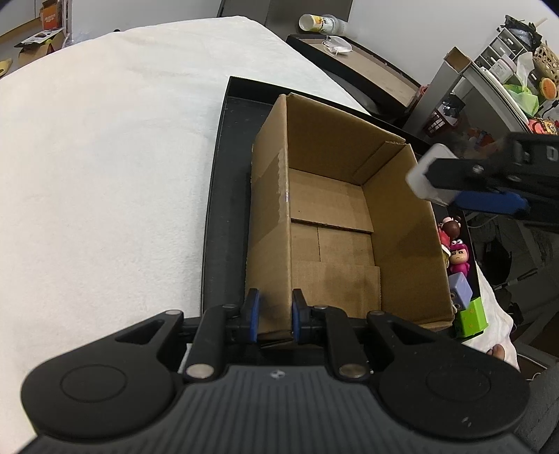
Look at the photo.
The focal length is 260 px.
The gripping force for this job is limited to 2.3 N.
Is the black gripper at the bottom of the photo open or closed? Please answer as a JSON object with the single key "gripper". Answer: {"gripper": "open"}
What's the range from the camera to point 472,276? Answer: 34.6 centimetres
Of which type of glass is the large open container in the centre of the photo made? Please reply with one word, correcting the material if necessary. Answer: Cardboard
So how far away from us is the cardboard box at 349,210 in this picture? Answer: 30.3 centimetres
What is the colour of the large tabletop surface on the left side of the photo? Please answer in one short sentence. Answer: The tabletop surface is white.
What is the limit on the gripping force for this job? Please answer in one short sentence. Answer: The gripping force is limited to 2.3 N.
